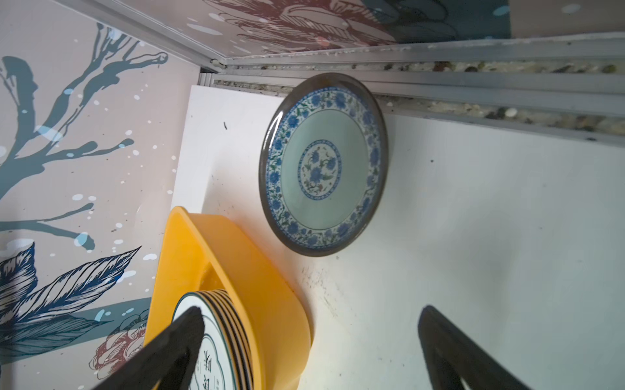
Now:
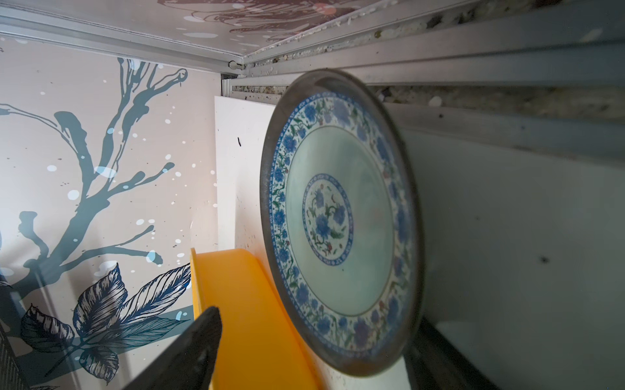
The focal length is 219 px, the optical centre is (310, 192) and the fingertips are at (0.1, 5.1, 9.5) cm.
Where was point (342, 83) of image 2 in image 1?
[348, 81]
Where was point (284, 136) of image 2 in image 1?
[289, 116]
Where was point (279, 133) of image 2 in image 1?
[286, 113]
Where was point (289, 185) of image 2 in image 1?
[287, 152]
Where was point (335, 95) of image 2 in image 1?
[338, 89]
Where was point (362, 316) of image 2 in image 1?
[343, 221]
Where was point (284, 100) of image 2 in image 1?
[296, 89]
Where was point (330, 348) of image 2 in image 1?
[319, 248]
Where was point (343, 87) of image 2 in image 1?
[348, 83]
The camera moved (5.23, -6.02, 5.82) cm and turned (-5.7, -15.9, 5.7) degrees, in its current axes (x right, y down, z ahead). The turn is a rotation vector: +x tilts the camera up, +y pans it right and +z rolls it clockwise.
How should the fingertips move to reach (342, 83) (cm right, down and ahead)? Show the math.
Same point in image 1: (348, 81)
Lens distortion: small
With the camera's turn undone = (348, 81) rotated by (5.7, 15.9, -5.7) degrees = (405, 33)
Parallax in x = 405 - 342 = 63 px
Pixels from centre = 405 - 310 = 95 px
Depth = (focal length * move right - pixels from centre * move ahead) / parallax = (219 * 5.23 - 95 * 5.82) / 63 = (1145.37 - 552.9) / 63 = 592.47 / 63 = 9.4 cm
Right of the camera ≈ 1.4 cm
Down from the camera ≈ -4.4 cm
From the fingertips = (right, down, depth) - fingertips = (1.4, -4.4, 9.4) - (0.1, 5.1, 9.5) = (1.3, -9.5, -0.1) cm
Between the fingers? no
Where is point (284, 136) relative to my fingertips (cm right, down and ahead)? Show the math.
Same point in image 1: (289, 116)
Lens distortion: small
With the camera's turn undone = (289, 116) rotated by (5.7, 15.9, -5.7) degrees = (342, 89)
Parallax in x = 342 - 284 = 58 px
Pixels from centre = 342 - 310 = 32 px
Depth = (focal length * move right - pixels from centre * move ahead) / parallax = (219 * 5.23 - 32 * 5.82) / 58 = (1145.37 - 186.24) / 58 = 959.13 / 58 = 16.5 cm
Right of the camera ≈ -2.0 cm
Down from the camera ≈ -3.9 cm
From the fingertips = (right, down, depth) - fingertips = (-2.0, -3.9, 16.5) - (0.1, 5.1, 9.5) = (-2.1, -9.0, 7.0) cm
Between the fingers? no
